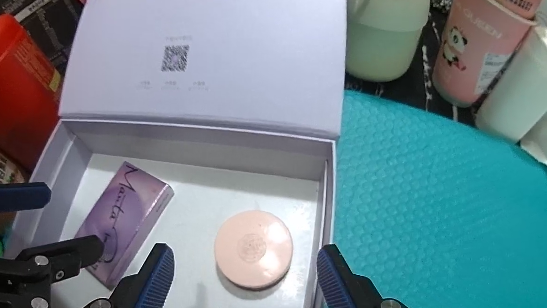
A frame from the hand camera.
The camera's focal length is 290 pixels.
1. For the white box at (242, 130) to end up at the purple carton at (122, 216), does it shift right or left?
left
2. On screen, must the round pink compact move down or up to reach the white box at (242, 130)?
up
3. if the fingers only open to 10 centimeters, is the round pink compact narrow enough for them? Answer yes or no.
yes
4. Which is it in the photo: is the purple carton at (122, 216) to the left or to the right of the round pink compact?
left
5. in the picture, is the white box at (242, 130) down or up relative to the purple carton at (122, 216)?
up
